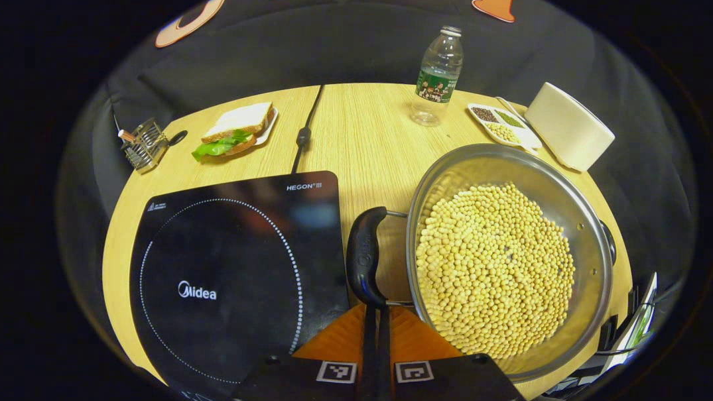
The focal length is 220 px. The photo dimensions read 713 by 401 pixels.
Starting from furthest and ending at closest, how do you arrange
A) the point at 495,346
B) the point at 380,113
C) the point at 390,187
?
1. the point at 380,113
2. the point at 390,187
3. the point at 495,346

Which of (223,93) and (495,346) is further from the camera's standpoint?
(223,93)

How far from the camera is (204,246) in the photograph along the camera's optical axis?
0.141m

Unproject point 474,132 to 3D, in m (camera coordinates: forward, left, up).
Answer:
(0.321, -0.211, 0.145)

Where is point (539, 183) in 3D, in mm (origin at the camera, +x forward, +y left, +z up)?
(192, -232, 31)

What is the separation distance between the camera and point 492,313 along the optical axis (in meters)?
0.135

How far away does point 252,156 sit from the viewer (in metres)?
0.270

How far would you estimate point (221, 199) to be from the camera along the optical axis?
172mm

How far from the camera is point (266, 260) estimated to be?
0.452 feet

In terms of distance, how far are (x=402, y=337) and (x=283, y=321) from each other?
0.256 feet

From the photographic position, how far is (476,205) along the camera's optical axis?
20.2cm

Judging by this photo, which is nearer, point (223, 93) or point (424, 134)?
point (424, 134)

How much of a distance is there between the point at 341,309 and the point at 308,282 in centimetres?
3.0

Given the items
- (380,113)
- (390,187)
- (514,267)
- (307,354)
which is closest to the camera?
(307,354)

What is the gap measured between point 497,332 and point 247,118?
433mm

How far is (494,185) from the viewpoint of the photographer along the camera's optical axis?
0.212 m

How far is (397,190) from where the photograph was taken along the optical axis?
236 mm

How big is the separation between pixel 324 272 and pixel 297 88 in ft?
1.615

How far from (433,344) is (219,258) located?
0.528 feet

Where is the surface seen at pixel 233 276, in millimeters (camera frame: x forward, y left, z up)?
(128, 93, -61)

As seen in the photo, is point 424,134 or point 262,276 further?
point 424,134

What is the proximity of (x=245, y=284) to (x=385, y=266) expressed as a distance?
0.122m

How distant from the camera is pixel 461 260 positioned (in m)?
0.168
